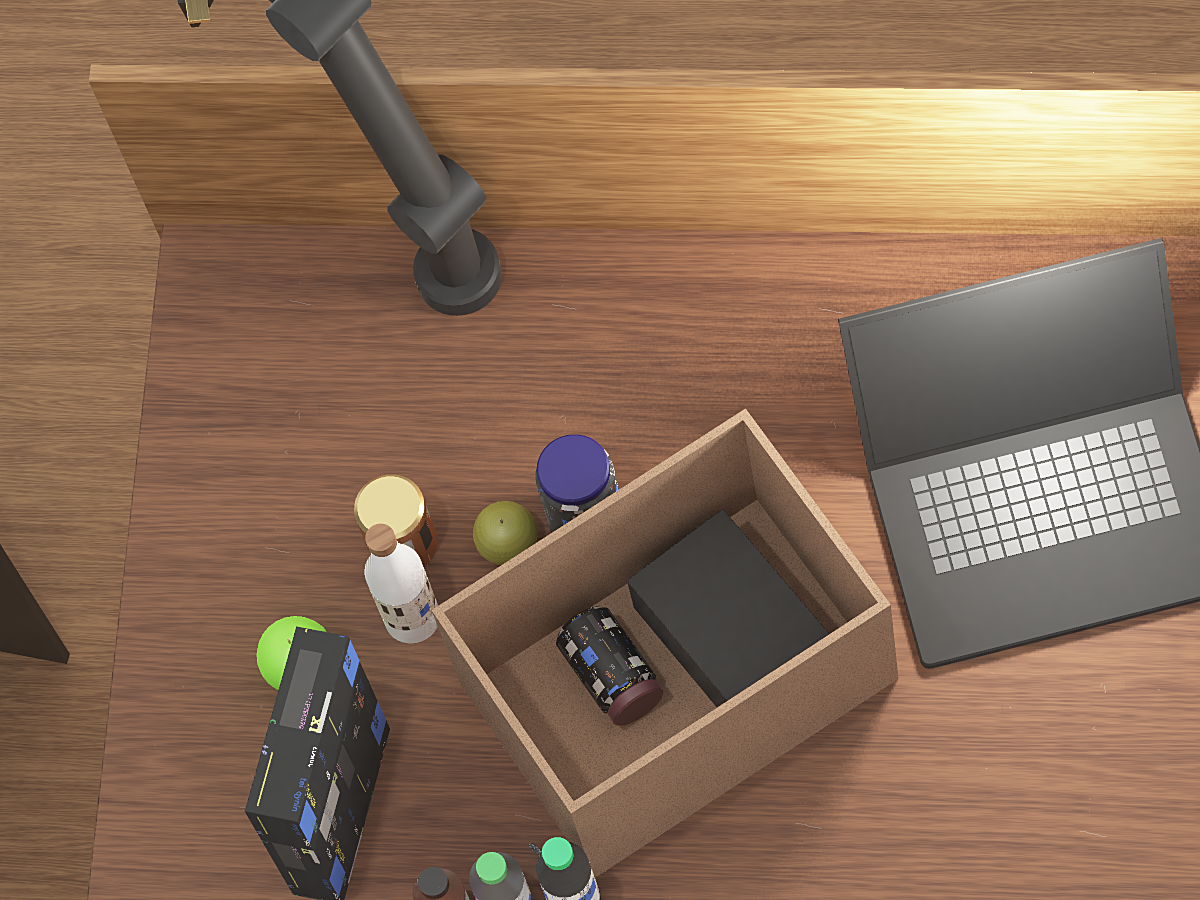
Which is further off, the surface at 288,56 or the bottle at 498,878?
The surface at 288,56
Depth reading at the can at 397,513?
Approx. 4.38 metres
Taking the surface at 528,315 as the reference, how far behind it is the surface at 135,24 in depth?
Approx. 1.07 metres
